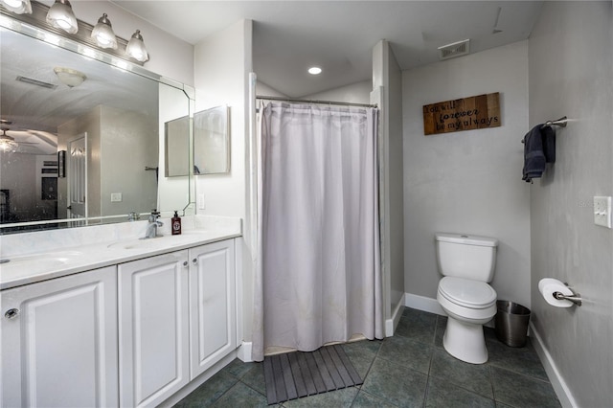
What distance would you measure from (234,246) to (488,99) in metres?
2.47

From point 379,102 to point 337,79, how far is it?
94 cm

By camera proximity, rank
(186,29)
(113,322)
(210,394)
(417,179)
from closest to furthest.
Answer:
(113,322)
(210,394)
(186,29)
(417,179)

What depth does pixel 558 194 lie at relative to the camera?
1419mm

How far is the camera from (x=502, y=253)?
2.07 metres

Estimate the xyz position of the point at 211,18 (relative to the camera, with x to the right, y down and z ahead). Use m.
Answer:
(-0.68, -1.31, 1.67)

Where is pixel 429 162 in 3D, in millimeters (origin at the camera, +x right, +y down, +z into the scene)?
(1231, -417, 2359)

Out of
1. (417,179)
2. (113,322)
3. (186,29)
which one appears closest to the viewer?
(113,322)

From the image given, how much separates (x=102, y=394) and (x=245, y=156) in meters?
1.41

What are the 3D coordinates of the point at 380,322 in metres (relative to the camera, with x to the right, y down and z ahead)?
(0.60, 0.96, 1.92)

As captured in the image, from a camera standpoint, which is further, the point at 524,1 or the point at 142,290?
the point at 524,1

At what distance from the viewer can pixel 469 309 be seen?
161 centimetres

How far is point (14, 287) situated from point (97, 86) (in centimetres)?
125

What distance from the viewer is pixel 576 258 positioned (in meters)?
1.21

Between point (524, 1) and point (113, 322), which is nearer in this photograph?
point (113, 322)

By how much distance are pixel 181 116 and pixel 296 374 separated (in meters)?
2.09

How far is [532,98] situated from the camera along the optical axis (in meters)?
1.87

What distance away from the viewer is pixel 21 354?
83 cm

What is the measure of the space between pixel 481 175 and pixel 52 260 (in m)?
3.01

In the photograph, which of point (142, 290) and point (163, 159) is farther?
point (163, 159)

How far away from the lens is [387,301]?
2.01 meters

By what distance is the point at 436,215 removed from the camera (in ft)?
7.66

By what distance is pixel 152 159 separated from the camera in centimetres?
176
